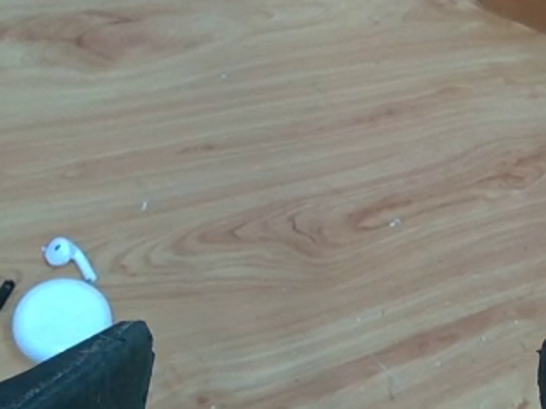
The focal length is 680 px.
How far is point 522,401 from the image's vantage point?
1.316 ft

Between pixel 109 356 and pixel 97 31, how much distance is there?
0.414 m

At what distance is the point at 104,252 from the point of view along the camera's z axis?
407mm

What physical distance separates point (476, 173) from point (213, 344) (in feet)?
0.790

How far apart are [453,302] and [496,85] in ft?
0.711

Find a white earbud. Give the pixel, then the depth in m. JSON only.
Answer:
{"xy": [69, 254], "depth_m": 0.394}

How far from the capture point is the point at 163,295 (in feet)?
1.308

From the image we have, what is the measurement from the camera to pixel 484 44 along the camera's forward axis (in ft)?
1.914

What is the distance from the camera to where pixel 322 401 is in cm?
38.0

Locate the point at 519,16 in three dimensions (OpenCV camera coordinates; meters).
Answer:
(0.223, -0.170, 0.604)

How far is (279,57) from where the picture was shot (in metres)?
0.524

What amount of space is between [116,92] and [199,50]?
0.073 meters

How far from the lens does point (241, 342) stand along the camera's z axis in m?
0.391

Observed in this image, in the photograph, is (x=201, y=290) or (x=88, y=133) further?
(x=88, y=133)

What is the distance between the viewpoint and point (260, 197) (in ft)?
1.475

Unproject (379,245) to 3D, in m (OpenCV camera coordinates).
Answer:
(0.071, 0.028, 0.446)

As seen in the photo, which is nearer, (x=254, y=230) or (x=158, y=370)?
(x=158, y=370)

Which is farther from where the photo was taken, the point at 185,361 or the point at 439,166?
the point at 439,166
